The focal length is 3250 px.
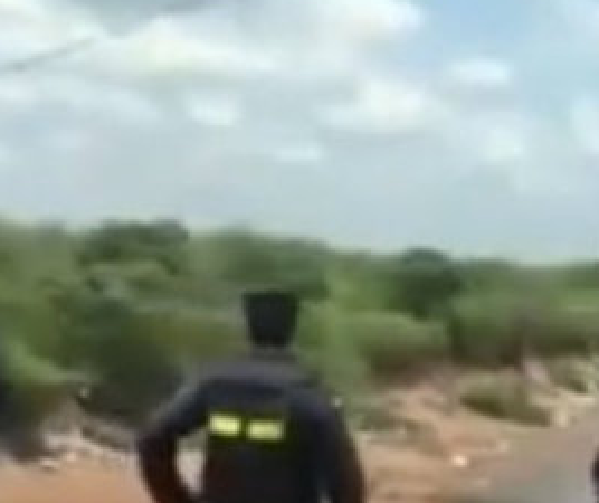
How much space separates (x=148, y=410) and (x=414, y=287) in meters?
25.3

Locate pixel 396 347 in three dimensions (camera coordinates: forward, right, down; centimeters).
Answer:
(5626, 168, 166)

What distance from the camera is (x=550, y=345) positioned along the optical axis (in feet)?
223

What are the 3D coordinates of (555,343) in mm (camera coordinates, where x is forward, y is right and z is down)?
(68262, 5378, 1924)

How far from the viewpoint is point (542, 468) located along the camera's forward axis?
45.9m

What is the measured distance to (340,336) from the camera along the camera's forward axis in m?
53.3

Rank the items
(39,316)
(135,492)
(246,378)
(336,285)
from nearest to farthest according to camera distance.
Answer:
(246,378) → (135,492) → (39,316) → (336,285)

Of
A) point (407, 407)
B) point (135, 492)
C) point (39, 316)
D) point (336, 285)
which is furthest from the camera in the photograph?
point (336, 285)

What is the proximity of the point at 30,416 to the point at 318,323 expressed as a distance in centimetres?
1683

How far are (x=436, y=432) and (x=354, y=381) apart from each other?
1823 mm

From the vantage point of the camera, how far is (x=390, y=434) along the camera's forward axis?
4727 cm

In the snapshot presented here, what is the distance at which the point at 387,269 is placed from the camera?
68678 millimetres

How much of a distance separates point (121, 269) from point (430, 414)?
550 cm

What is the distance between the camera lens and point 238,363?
33.9 feet

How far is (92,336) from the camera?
4145cm

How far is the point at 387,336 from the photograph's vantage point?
185 ft

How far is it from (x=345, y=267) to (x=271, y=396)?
5790 centimetres

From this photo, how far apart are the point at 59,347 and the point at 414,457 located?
6.46 metres

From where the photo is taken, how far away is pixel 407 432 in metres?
48.0

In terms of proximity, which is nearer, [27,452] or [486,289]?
[27,452]

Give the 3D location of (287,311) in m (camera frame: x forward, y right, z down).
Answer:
(10.24, -0.04, 0.19)

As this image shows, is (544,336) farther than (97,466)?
Yes

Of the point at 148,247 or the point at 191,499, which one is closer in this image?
the point at 191,499
